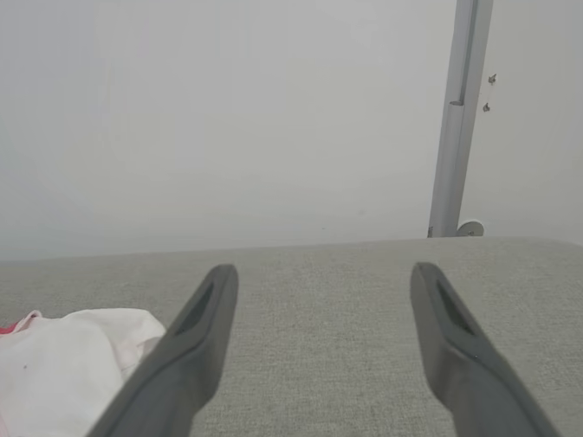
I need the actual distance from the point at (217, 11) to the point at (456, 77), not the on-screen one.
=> 298 millimetres
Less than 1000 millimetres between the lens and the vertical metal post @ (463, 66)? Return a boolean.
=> True
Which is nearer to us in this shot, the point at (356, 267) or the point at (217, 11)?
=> The point at (356, 267)
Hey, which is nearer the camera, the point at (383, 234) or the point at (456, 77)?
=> The point at (456, 77)
